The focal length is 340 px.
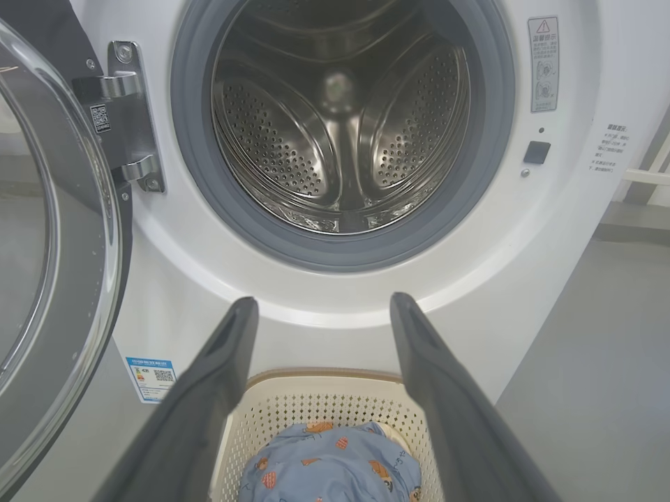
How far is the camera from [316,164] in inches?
15.10

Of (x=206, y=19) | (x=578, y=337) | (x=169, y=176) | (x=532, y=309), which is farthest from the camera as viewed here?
(x=578, y=337)

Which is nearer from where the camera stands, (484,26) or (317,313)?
(484,26)

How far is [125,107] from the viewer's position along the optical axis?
0.286 m

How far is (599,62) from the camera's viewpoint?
28.5cm

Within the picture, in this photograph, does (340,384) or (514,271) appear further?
(340,384)

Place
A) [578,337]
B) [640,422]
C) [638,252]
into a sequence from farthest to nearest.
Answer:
1. [638,252]
2. [578,337]
3. [640,422]

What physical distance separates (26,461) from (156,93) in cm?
28.5

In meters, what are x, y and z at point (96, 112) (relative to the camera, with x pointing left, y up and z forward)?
(0.189, 0.110, 0.263)

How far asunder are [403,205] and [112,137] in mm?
293

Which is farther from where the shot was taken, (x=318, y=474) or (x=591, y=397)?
(x=591, y=397)

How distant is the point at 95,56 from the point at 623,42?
1.406 feet

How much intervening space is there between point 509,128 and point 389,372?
0.347 metres

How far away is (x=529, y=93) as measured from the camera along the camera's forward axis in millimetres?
312

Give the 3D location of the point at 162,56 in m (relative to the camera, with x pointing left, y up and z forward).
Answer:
(0.148, 0.168, 0.287)

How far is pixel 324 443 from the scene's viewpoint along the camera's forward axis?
0.457 metres

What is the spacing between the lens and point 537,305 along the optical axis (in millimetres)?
430

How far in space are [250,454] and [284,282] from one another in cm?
25.1

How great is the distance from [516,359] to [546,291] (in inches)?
4.80

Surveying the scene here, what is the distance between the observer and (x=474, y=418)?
69 mm

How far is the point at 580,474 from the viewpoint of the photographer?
51.2 cm

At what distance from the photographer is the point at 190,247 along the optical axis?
395mm

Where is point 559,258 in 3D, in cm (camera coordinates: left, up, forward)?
(-25.6, -0.9, 39.2)
